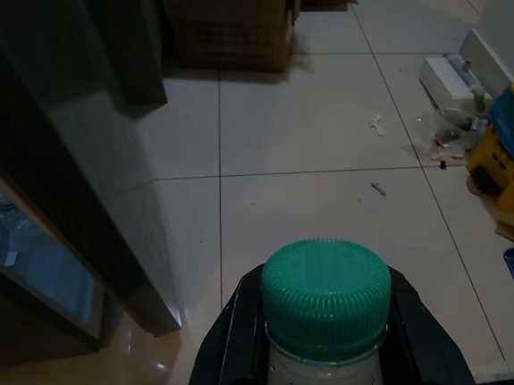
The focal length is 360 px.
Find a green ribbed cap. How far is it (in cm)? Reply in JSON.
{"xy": [326, 288], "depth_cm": 6.6}
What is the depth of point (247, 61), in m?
1.02
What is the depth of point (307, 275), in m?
0.07
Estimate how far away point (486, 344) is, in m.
0.69
